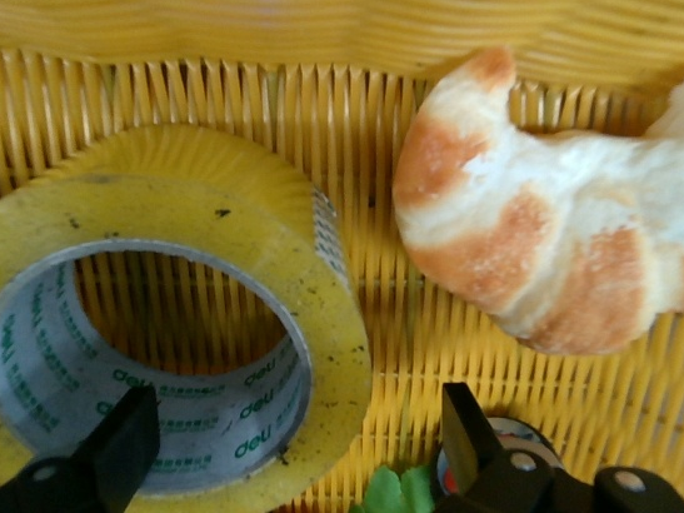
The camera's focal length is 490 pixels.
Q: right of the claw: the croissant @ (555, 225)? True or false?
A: true
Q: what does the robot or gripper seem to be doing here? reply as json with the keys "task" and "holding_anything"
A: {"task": "reaching over a woven surface with assorted items on it, maybe to pick one up", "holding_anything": false}
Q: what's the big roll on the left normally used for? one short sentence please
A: it's normally used for sealing boxes and packages.
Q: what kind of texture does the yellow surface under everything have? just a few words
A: woven, like wicker
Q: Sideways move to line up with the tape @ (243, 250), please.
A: Maybe 0.9 centimetres to the left.
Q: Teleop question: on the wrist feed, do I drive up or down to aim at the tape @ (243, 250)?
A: In the picture, up.
